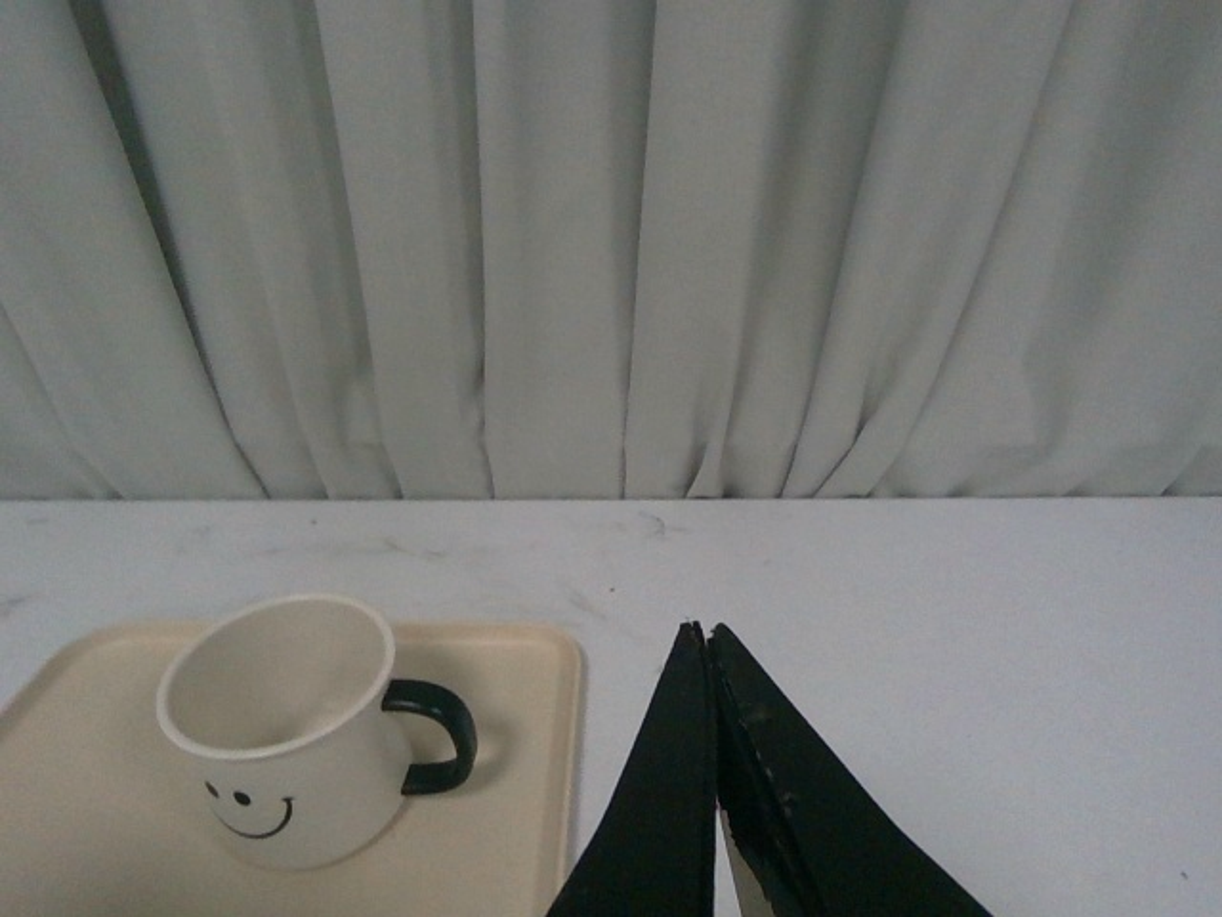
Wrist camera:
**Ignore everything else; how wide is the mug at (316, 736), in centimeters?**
8.8 centimeters

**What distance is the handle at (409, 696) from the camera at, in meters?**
0.317 meters

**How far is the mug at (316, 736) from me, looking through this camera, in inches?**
11.3 inches

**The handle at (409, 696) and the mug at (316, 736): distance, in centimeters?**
4.1 centimeters

